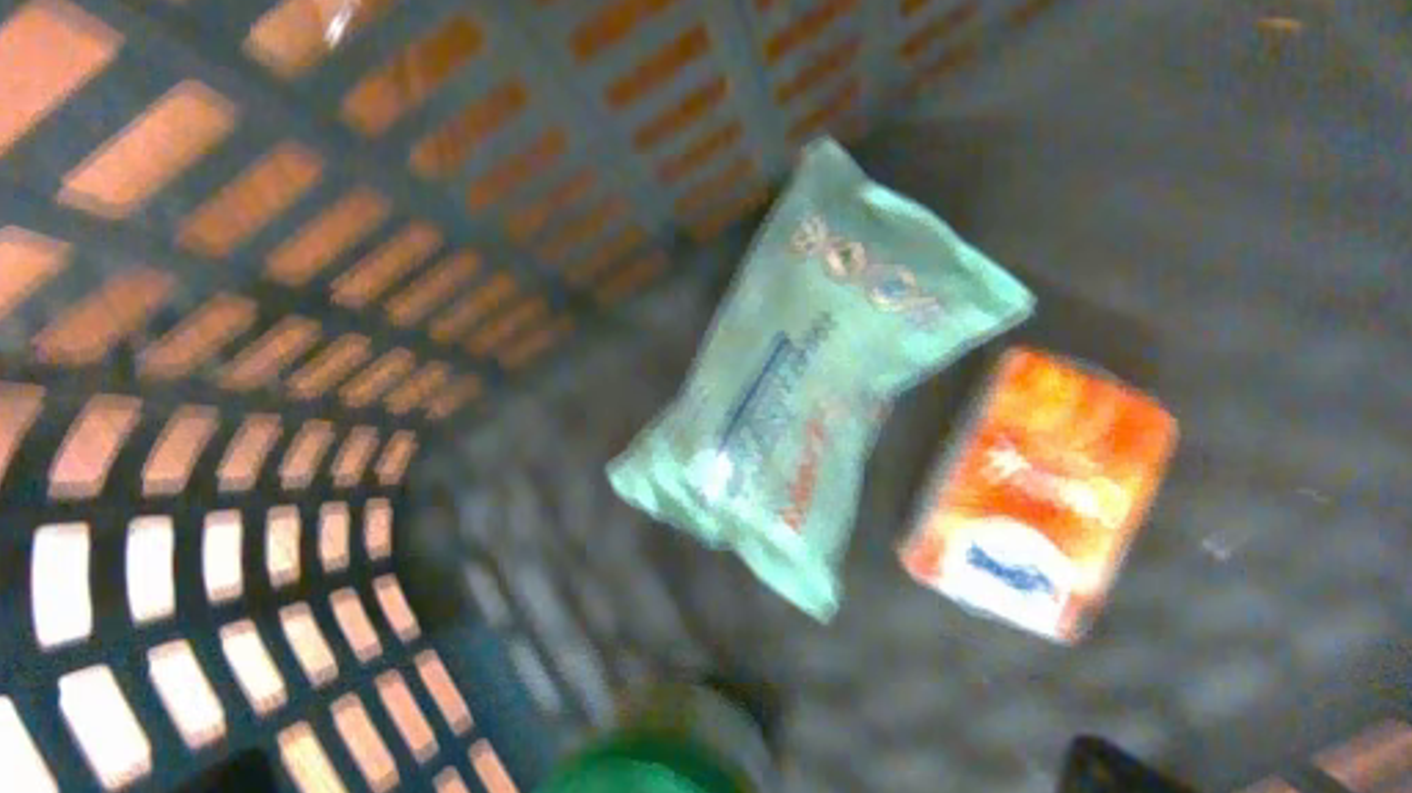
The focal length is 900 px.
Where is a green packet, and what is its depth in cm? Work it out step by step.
Position in the image: (868, 295)
Endpoints: (720, 546), (928, 212)
Size in the image = √((928 − 720)² + (546 − 212)²) = 393 px
True size ≈ 11.6 cm
Distance = focal length × true size ÷ size in the image = 900 × 11.6 ÷ 393 = 26.6 cm
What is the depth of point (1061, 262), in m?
0.276
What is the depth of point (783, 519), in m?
0.264
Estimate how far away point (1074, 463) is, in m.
0.257
